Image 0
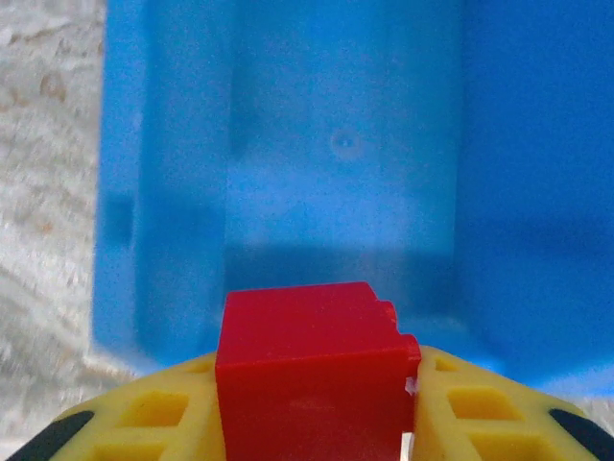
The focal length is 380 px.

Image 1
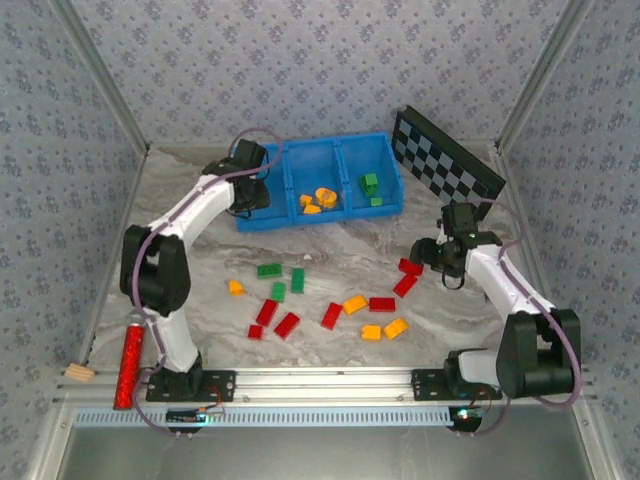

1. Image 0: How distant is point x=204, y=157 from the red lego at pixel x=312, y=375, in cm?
11.1
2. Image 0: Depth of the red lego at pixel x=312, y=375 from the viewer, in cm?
6.9
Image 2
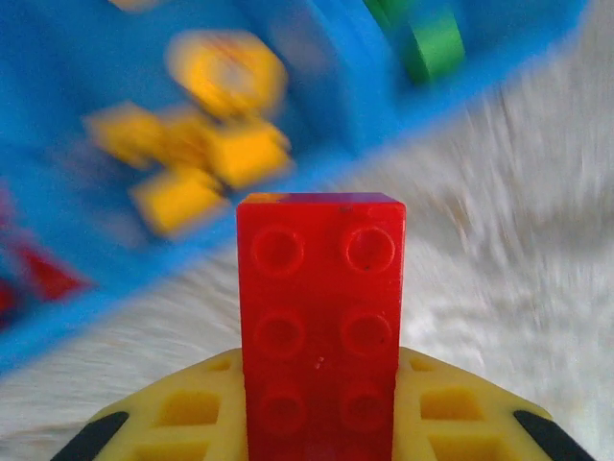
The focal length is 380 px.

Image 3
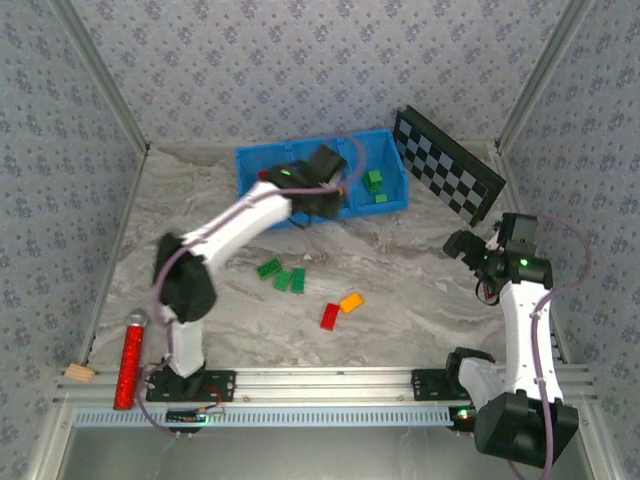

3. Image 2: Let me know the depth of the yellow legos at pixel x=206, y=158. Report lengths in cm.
24.2
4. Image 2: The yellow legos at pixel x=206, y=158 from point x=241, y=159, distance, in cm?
2.5
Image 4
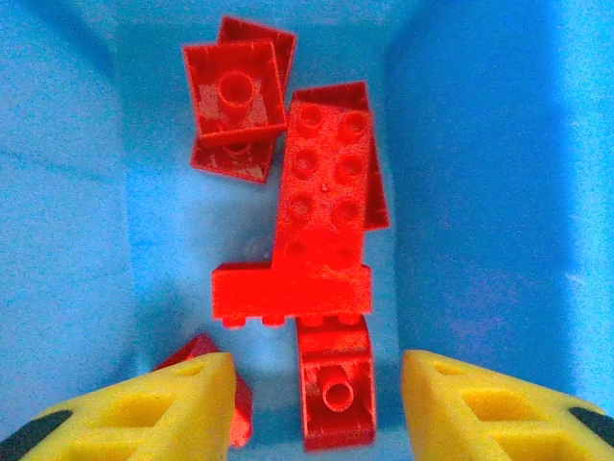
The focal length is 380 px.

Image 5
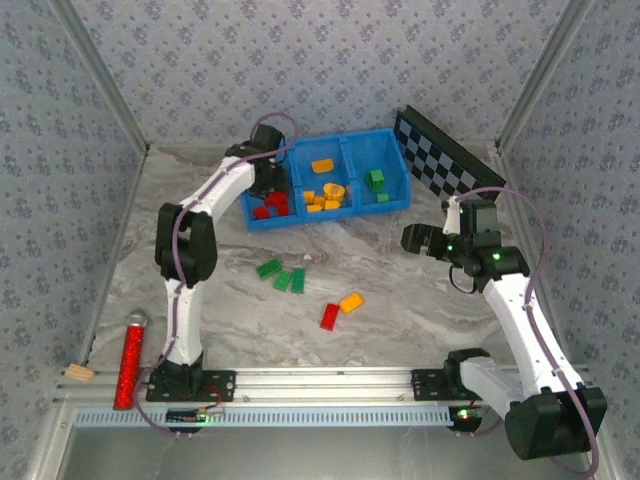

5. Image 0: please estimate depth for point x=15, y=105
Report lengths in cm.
19.7
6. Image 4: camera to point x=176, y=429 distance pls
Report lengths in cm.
5.9
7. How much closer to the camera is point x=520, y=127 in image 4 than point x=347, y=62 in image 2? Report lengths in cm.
7.1
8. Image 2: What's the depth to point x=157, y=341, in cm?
25.6
